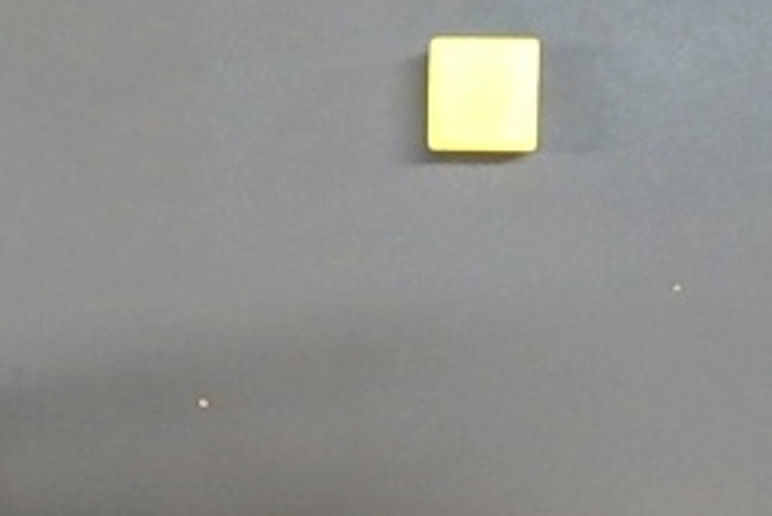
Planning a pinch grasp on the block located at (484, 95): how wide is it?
about 0.053m
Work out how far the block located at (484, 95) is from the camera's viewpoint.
about 0.525m
